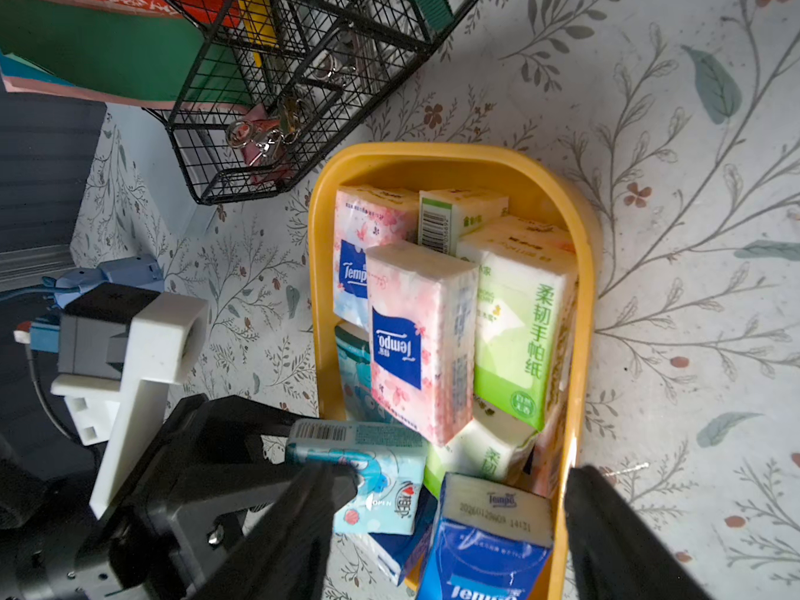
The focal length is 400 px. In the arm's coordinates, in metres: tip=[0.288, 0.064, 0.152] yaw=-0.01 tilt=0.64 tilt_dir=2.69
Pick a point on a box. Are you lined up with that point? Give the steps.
Box: pixel (584, 281)
Spot straight below the gripper: (609, 308)
Offset right in the image ~ 0.005 m (measured in the arm's xy plane; from this camera angle, the point appears left of the landing spot)
Offset up in the image ~ 0.030 m
Image right, in the arm's axes = (cos(yaw), sin(yaw)) = (cos(-0.01), sin(-0.01)) = (1.000, -0.010)
Image up, in the arm's axes = (-sin(yaw), cos(yaw)) = (0.010, 1.000)
Move = offset right * image right + offset up * image up = 0.005 * (1.000, -0.010) + 0.030 * (0.010, 1.000) = (0.005, 0.030) m
Target = tip + move = (0.288, 0.064) + (0.005, 0.030) = (0.293, 0.094) m
Length of the move = sqrt(0.005**2 + 0.030**2) = 0.030 m
Lined up (within 0.02 m)? 0.030 >= 0.02, so no
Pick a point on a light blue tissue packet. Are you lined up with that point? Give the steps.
Light blue tissue packet: pixel (376, 465)
Spot straight below the gripper: (609, 308)
Offset right in the image ~ -0.089 m
Offset up in the image ~ -0.072 m
Image right, in the arm's axes = (cos(yaw), sin(yaw)) = (cos(-0.01), sin(-0.01)) = (1.000, -0.010)
Image up, in the arm's axes = (-sin(yaw), cos(yaw)) = (0.010, 1.000)
Move = offset right * image right + offset up * image up = -0.089 * (1.000, -0.010) + (-0.072) * (0.010, 1.000) = (-0.090, -0.071) m
Target = tip + move = (0.288, 0.064) + (-0.090, -0.071) = (0.198, -0.007) m
Length of the move = sqrt((-0.090)**2 + (-0.071)**2) = 0.115 m
Lined up (within 0.02 m)? 0.115 >= 0.02, so no
